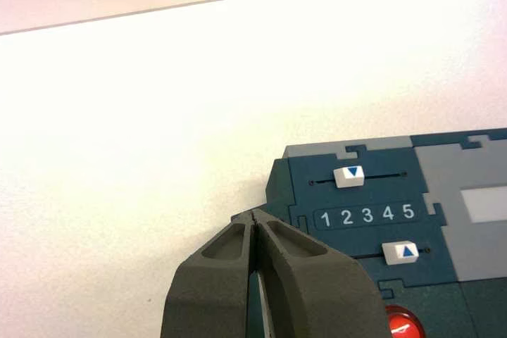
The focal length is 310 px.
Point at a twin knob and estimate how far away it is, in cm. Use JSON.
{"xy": [400, 252], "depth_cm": 19.9}
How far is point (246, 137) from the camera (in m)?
0.339
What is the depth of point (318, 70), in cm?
37.1
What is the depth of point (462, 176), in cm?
22.8
